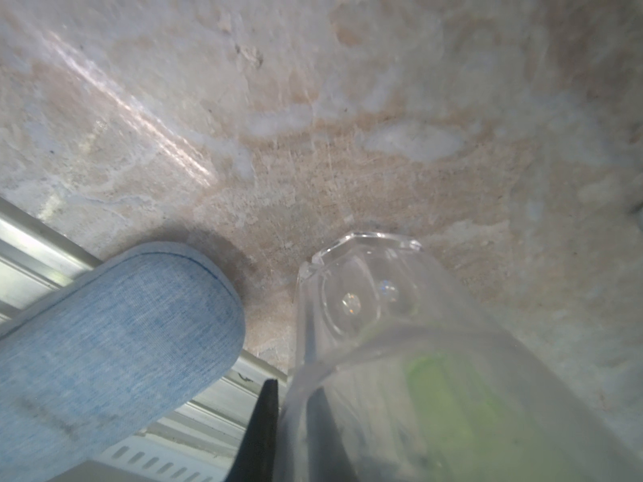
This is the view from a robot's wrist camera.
### Report the depth value at the surface at 568,376. Measure in millimetres. Just the number.
197

### Compare the depth of the surface at 559,377 and the blue fabric case located at 92,355. Which is farther?
surface at 559,377

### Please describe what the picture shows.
The picture shows a rounded blue fabric object and a transparent item with a blurred green patch over a mottled beige and grey surface, with pale slatted or grooved parts at the lower left.

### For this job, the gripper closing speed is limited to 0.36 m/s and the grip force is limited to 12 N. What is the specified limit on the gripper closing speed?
The gripper closing speed is limited to 0.36 m/s.

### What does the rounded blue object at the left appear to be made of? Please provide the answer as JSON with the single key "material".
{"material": "fabric"}

### Along the viewing direction, how far away is the surface at 211,166? Measure in millimetres. Just the number.
95

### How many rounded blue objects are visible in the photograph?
Only one

